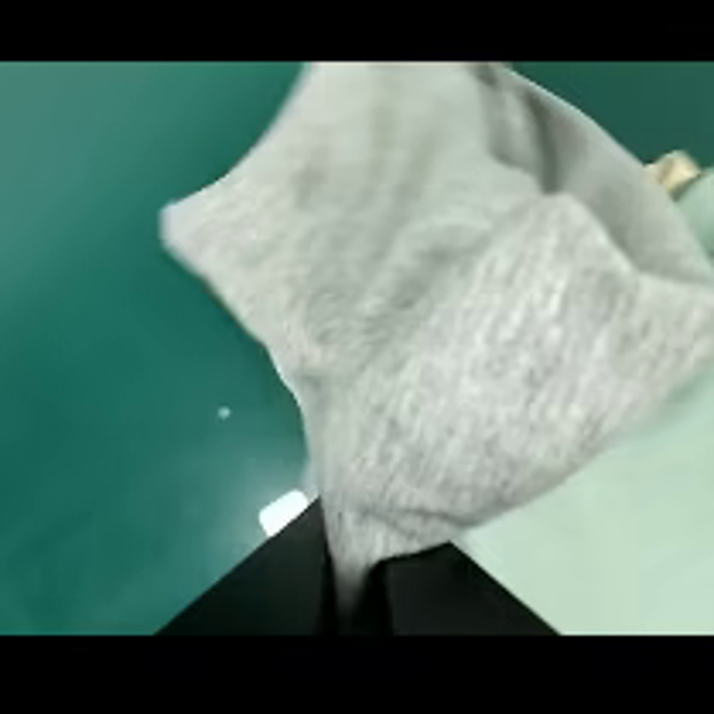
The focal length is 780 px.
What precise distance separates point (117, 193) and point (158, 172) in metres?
0.03

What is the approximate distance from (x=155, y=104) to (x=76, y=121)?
1.78 inches

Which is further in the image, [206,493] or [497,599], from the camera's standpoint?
[206,493]

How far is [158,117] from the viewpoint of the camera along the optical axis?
0.39 meters

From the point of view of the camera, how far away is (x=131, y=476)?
0.39 meters

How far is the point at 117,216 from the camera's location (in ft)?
1.30

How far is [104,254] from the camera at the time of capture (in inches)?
15.65

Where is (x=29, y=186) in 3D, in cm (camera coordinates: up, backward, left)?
(9.0, -40.8, 17.2)

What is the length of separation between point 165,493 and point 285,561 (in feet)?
0.89

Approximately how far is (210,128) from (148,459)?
0.17 metres

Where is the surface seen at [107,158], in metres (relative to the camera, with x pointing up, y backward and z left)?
(0.101, -0.400, 0.128)

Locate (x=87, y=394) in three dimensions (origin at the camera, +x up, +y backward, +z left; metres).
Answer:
(-0.019, -0.394, 0.138)

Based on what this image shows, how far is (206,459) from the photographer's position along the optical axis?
1.244 ft

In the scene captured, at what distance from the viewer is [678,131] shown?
0.34 m

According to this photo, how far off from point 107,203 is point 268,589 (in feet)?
1.07

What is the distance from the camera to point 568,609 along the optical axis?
1.109 ft

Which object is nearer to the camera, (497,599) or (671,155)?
(497,599)

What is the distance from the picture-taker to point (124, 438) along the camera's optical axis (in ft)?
1.27

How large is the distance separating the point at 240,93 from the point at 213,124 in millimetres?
20

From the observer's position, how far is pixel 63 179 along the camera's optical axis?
0.40 meters

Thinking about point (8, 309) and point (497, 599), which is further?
point (8, 309)
